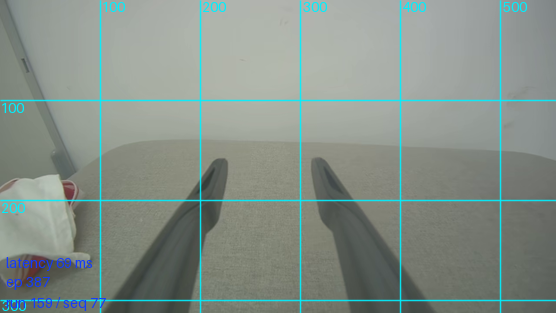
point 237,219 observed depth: 27.0 cm.
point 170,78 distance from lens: 58.6 cm.
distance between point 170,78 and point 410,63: 66.3 cm.
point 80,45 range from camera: 54.6 cm.
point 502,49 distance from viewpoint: 55.4 cm.
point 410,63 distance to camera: 57.4 cm.
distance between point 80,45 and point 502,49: 115.4 cm.
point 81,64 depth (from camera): 56.8 cm.
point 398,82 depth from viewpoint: 59.6 cm.
